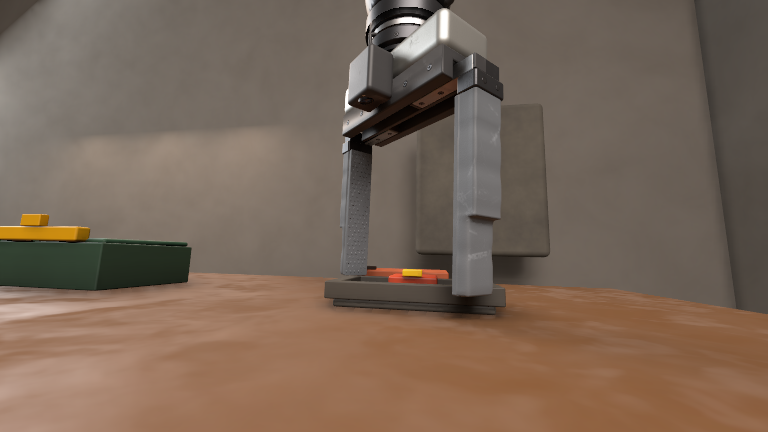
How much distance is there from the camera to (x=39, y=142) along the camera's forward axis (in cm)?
173.4

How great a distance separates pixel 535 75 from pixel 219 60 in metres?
1.593

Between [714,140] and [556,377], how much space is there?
1.639m

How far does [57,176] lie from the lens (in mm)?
1674

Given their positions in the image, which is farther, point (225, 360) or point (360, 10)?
point (360, 10)

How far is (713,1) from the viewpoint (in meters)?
1.141

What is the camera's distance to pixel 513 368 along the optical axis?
0.097m

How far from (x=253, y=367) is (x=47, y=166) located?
2.499 m

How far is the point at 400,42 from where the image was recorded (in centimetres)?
22.0

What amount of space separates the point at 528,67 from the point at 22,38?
3030 millimetres

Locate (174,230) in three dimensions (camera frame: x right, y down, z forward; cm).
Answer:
(-105.6, 7.3, 149.4)

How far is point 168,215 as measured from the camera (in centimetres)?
151.2

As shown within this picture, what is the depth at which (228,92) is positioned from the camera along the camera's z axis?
1.557 meters

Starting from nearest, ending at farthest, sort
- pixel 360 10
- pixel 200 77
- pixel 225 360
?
pixel 225 360, pixel 360 10, pixel 200 77

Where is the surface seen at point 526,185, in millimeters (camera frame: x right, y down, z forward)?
(490, -105, 1019)

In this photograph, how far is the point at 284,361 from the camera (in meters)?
0.098

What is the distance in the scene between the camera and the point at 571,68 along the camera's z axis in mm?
1272

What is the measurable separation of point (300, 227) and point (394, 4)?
124.5 centimetres

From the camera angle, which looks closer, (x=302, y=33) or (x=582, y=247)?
(x=582, y=247)

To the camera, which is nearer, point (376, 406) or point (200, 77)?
point (376, 406)

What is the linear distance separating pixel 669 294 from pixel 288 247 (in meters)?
1.530

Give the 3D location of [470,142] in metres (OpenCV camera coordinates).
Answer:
(0.049, -0.041, 0.167)

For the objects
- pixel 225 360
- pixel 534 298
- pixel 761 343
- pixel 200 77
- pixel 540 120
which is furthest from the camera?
pixel 200 77
